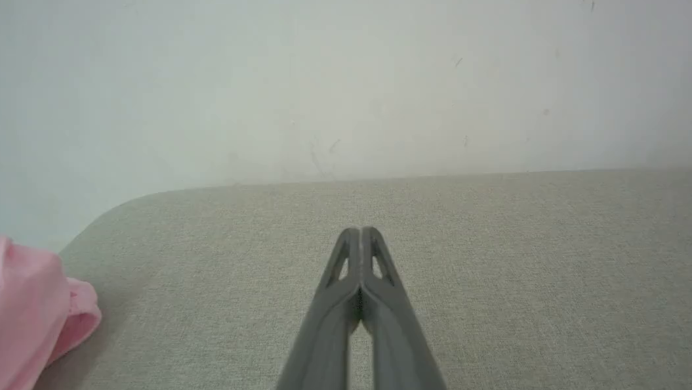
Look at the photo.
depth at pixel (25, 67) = 511 mm
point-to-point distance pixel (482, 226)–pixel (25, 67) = 705 mm
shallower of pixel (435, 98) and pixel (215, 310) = pixel (215, 310)
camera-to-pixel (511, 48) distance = 449 mm
